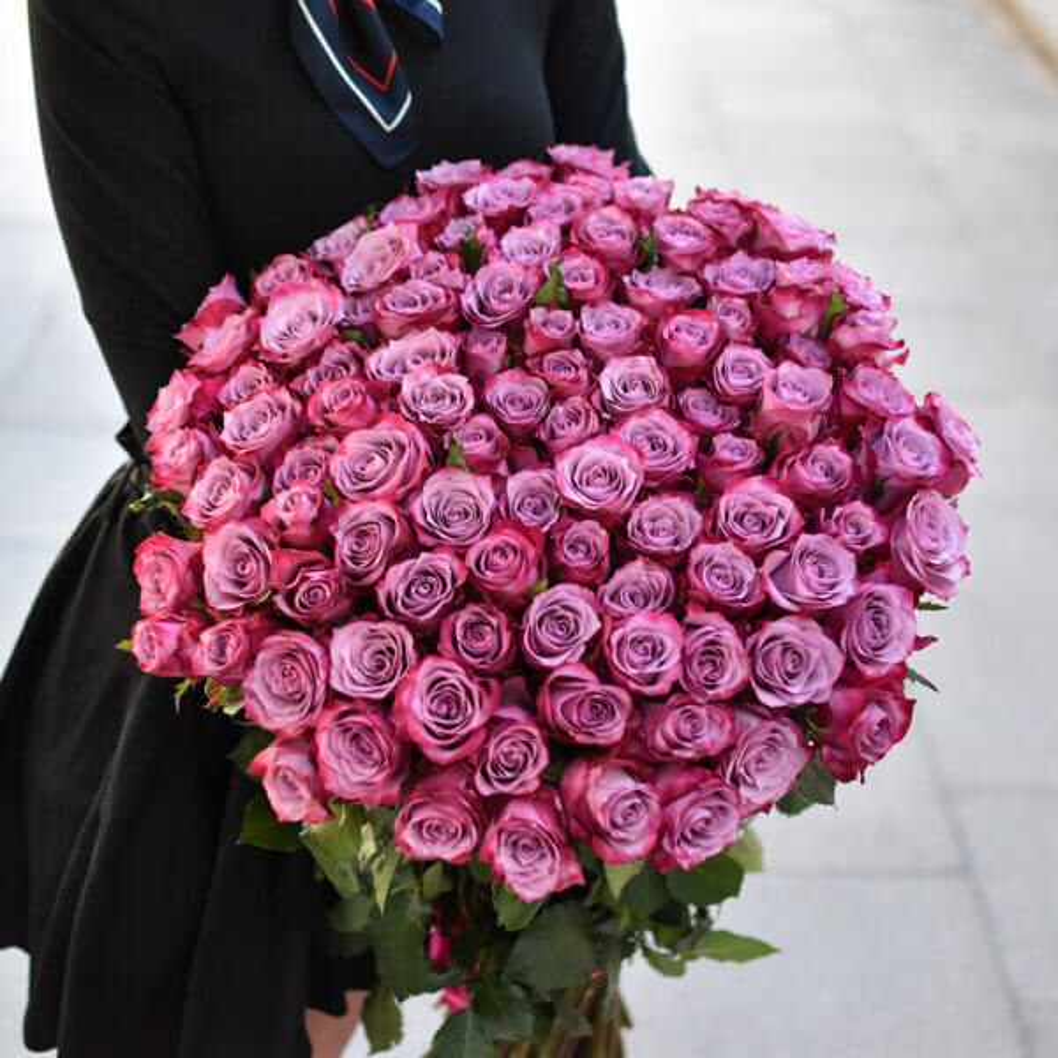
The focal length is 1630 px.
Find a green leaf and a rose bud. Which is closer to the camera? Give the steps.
Green leaf: at (554, 949), depth ≈ 105.9 cm
Rose bud: at (443, 709), depth ≈ 85.1 cm
Comparison: 85.1 < 105.9
Closer: rose bud
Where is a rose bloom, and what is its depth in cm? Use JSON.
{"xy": [360, 753], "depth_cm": 86.2}
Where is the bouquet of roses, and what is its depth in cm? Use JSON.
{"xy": [543, 570], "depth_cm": 88.5}
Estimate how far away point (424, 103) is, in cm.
124.0
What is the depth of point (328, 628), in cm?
89.7
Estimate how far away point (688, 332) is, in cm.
96.6
